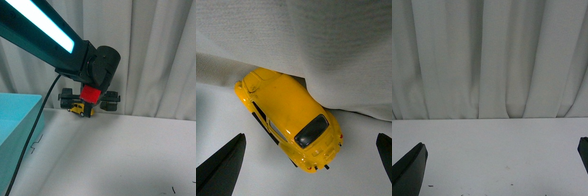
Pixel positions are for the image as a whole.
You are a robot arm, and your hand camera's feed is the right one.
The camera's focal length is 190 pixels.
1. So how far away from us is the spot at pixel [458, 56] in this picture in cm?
~42.5 cm
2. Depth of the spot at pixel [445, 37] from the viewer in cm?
~39.5 cm
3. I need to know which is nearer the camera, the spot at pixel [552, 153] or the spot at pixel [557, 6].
the spot at pixel [557, 6]
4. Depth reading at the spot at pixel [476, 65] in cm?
~45.0 cm
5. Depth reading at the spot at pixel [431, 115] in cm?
~52.3 cm
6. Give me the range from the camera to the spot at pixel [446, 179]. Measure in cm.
~36.6 cm
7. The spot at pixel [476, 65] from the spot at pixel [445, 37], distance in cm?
~9.7 cm
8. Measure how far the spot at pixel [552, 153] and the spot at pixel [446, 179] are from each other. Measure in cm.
~24.2 cm
